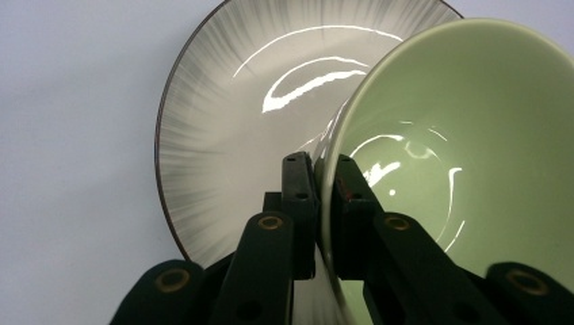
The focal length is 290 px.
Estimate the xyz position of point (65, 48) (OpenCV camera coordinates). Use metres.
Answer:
(-0.113, -0.059, 0.149)

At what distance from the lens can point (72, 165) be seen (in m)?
0.14

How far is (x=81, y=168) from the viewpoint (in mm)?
144

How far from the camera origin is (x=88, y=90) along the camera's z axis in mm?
148

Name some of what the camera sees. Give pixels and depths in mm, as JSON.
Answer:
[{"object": "green bowl", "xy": [467, 156], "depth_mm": 161}, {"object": "shallow grey plate", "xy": [230, 136], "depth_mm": 149}]

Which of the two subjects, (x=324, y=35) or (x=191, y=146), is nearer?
(x=191, y=146)

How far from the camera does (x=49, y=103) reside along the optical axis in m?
0.14

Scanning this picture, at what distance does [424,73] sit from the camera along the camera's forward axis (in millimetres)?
121

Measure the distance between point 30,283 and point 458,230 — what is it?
21.6 centimetres

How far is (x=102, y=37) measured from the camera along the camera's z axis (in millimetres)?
153

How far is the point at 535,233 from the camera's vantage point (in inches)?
5.19

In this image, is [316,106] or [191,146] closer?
[191,146]

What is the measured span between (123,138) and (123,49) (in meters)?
0.05

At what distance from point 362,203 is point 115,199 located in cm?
12.5

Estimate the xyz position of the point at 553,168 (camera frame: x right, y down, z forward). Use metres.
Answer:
(0.114, 0.002, 0.125)

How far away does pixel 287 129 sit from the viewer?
157 mm

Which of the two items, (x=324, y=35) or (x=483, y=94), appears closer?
(x=483, y=94)

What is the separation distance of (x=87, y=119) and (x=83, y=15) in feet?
0.18
